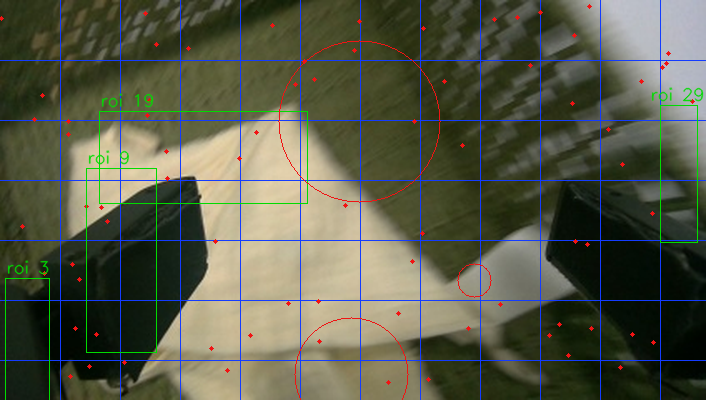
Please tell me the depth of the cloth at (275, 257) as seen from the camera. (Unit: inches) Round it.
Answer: I'd say 8 inches.
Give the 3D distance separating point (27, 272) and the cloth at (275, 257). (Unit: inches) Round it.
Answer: I get 6 inches.
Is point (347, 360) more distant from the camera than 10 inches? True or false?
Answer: false
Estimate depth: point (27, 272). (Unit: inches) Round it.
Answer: Approximately 8 inches.
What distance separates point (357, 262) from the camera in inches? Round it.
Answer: Around 8 inches.
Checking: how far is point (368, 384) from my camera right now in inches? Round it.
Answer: Close to 7 inches.
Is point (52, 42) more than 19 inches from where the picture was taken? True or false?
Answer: false
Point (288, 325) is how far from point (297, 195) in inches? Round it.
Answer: About 3 inches, straight-line.
